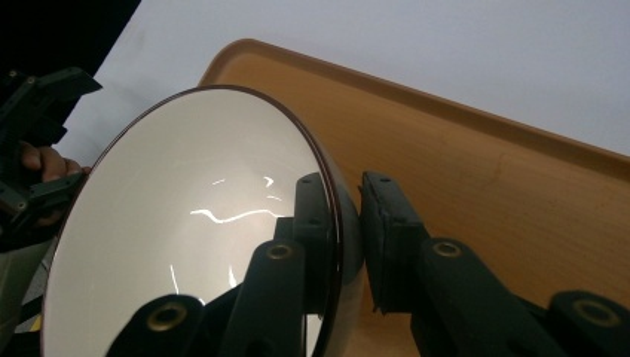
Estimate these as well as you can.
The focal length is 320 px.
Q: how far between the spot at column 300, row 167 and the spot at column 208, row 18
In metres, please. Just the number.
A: 0.277
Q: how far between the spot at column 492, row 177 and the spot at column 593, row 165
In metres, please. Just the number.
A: 0.046
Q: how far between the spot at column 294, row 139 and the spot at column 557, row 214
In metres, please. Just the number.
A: 0.145
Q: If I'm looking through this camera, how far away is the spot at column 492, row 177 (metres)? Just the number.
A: 0.185
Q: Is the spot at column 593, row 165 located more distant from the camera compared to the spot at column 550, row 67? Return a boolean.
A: False
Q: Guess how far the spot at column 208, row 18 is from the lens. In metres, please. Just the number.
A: 0.335
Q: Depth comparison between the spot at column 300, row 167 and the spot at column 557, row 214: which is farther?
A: spot at column 557, row 214
